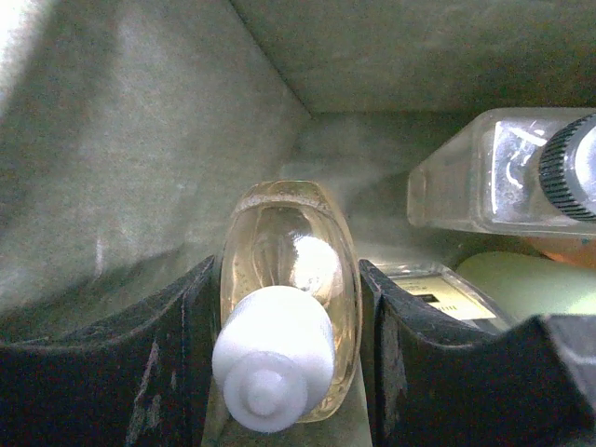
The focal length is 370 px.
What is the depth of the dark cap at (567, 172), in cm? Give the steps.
Physical size ≈ 2.8 cm
Edges: (567, 126), (567, 215)
Size in pixels = 215 − 126 = 89 px
Distance = focal length × physical size / size in pixels = 370 × 2.8 / 89 = 11.6 cm
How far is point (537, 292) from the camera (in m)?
0.171
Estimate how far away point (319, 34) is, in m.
0.169
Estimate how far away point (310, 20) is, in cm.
15.7
